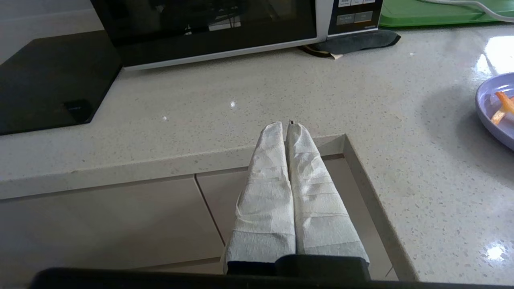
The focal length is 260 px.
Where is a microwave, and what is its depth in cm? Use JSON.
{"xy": [165, 32], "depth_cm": 42.4}
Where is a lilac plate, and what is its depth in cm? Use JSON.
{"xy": [500, 83], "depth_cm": 34.9}
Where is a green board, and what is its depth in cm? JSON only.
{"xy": [407, 16], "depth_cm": 50.7}
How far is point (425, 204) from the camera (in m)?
0.26
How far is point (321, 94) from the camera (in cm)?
38.8
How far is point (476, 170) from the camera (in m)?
0.28
